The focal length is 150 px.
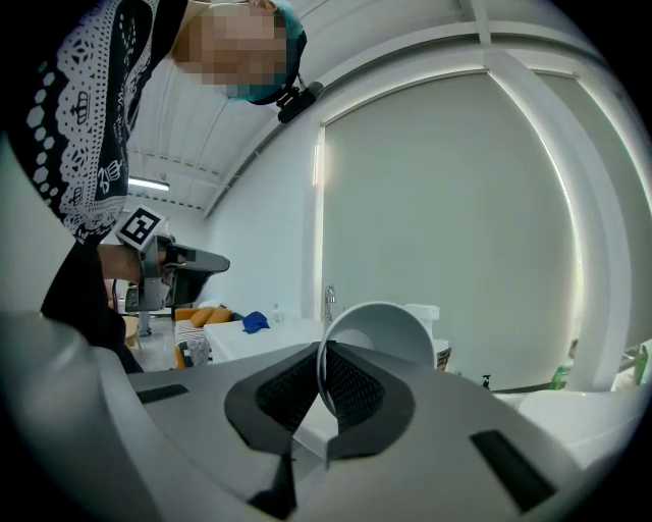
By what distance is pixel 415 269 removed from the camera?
2.346 feet

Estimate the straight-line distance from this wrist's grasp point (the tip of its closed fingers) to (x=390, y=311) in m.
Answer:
0.062

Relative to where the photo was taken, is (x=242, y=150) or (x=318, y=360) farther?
(x=242, y=150)

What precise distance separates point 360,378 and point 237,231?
82.77 inches

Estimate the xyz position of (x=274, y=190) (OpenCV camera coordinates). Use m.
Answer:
(-0.487, -0.730, 1.316)

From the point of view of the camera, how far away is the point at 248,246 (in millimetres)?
1515

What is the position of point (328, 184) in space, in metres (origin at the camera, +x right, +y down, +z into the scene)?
(0.022, -0.661, 1.123)

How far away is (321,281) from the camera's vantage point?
1080mm

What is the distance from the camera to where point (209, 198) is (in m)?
2.974

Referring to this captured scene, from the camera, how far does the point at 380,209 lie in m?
0.849

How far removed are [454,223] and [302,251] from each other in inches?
34.85

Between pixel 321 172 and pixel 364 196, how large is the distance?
1.659 feet

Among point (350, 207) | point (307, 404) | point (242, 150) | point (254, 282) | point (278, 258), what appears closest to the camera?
point (307, 404)

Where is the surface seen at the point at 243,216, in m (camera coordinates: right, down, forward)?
(-1.008, -0.619, 1.693)

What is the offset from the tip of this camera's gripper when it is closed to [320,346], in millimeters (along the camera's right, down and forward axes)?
(3, 2, -9)

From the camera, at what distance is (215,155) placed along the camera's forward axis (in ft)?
5.898

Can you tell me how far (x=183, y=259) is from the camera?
188 mm

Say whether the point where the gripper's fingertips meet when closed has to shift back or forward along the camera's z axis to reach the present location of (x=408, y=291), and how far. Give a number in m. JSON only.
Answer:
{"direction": "forward", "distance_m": 0.622}

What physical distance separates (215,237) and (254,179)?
5.150 feet

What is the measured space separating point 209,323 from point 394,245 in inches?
81.85

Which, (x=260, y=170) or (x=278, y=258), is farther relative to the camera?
(x=260, y=170)

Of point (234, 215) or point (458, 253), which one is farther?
point (234, 215)

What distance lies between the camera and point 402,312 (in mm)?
112

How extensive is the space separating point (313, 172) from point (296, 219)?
0.425m

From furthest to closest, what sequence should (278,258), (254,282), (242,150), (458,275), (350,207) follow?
(242,150)
(254,282)
(278,258)
(350,207)
(458,275)

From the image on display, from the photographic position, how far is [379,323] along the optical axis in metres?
0.121

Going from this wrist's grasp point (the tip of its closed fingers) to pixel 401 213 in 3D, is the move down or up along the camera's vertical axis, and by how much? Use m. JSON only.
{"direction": "up", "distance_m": 0.350}
